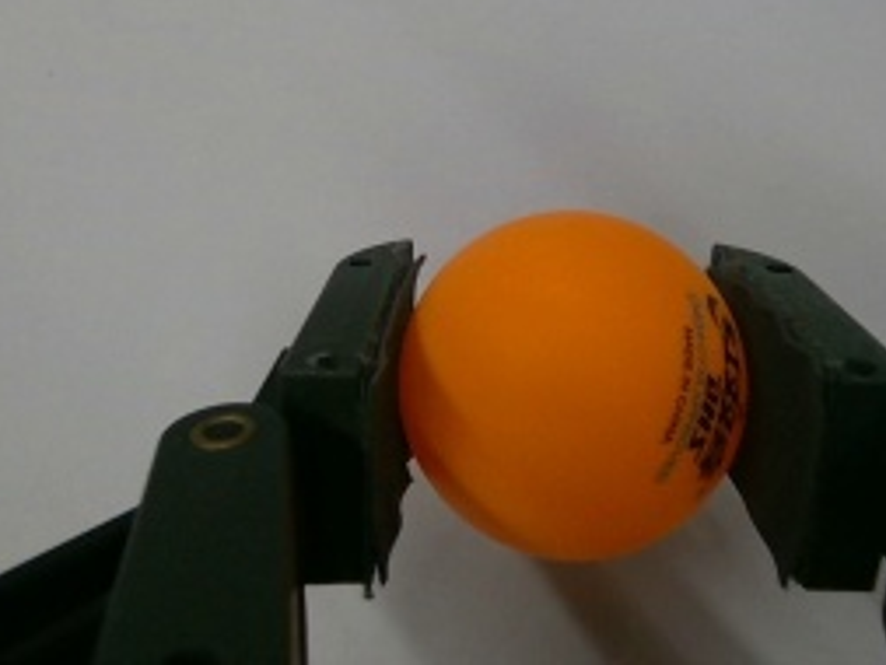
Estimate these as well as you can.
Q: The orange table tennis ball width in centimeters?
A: 3.3 centimetres.
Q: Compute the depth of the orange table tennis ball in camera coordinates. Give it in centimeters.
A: 6.8 centimetres.
